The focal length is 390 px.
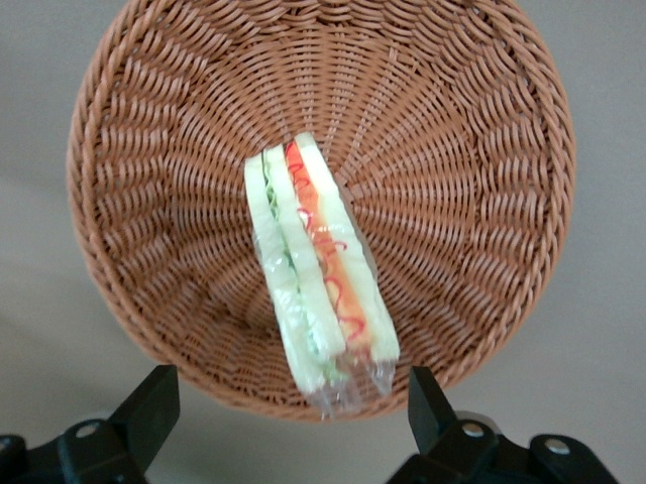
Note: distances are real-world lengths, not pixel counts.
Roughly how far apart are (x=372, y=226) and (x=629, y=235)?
190mm

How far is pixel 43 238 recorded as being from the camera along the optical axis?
0.29 metres

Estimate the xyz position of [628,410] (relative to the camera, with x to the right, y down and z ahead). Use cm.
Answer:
(24.7, 13.4, 31.9)

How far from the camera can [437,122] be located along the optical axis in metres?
0.26

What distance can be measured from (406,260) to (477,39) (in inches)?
5.63

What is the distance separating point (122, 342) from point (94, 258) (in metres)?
0.10

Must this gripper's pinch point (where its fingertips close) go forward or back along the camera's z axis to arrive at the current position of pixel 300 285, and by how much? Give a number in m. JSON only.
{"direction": "forward", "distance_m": 0.022}

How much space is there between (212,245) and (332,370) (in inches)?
5.66

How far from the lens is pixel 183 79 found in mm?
247

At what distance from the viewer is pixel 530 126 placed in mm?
230

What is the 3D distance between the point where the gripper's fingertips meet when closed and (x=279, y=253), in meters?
0.06

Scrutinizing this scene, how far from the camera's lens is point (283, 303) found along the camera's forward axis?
187 millimetres

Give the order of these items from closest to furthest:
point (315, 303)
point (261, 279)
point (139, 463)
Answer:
point (139, 463)
point (315, 303)
point (261, 279)

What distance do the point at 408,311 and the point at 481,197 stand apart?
0.10 m

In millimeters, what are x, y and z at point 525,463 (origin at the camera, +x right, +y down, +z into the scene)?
(50, 54, 98)

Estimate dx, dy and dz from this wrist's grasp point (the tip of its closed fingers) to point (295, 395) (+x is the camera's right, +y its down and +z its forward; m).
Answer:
(-0.009, 0.049, 0.103)

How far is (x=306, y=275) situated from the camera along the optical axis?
7.37 inches

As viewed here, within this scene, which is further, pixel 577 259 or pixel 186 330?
pixel 577 259

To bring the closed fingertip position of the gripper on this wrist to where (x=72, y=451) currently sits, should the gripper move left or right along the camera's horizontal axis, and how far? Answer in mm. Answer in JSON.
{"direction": "left", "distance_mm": 51}

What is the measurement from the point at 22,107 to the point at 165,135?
108 millimetres

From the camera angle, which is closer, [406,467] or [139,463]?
[406,467]

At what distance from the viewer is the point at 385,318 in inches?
7.04

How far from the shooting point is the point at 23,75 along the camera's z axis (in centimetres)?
26.6

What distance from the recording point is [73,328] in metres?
0.31

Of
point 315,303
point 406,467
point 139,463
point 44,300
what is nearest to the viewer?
point 406,467

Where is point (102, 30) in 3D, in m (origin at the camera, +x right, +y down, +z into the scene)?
(-0.149, -0.144, 0.259)

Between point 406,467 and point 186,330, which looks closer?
point 406,467
